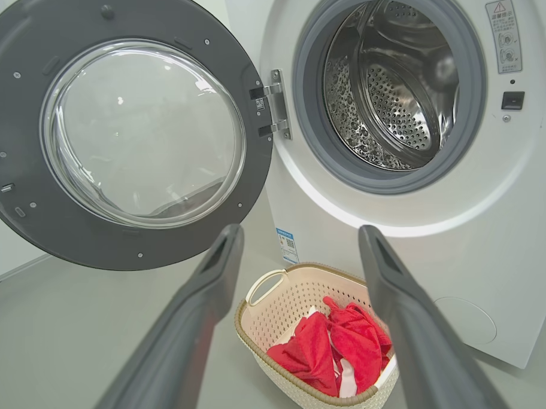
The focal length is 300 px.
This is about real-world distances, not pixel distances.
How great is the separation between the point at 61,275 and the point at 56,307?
0.188 meters

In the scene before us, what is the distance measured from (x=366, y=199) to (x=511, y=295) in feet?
0.895

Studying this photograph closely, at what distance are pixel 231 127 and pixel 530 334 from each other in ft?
1.897

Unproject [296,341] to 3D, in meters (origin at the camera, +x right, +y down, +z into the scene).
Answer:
(0.038, 0.229, 0.487)

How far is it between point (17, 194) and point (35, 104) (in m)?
0.122

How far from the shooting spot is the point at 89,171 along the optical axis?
0.421 metres

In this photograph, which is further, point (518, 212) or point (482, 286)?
point (482, 286)

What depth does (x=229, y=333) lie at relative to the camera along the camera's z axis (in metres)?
0.688

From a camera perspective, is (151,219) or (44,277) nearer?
(151,219)

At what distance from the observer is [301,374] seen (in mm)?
466

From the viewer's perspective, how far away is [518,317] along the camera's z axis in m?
0.423

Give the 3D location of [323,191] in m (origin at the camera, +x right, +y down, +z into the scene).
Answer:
(0.108, -0.029, 0.632)

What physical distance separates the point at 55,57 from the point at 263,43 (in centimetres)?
31.4

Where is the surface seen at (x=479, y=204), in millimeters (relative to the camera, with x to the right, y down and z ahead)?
(293, 0, 401)

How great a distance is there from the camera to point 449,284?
0.484m

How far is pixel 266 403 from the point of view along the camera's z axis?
0.529 metres

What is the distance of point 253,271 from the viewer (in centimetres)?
88.2

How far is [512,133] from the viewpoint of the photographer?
1.110 ft

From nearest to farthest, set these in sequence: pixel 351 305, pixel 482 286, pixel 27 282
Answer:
pixel 482 286 → pixel 351 305 → pixel 27 282

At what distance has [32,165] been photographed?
39.7cm

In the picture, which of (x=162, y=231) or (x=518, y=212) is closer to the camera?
(x=518, y=212)

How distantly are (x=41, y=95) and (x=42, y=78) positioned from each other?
0.021m

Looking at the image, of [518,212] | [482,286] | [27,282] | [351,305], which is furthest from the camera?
[27,282]
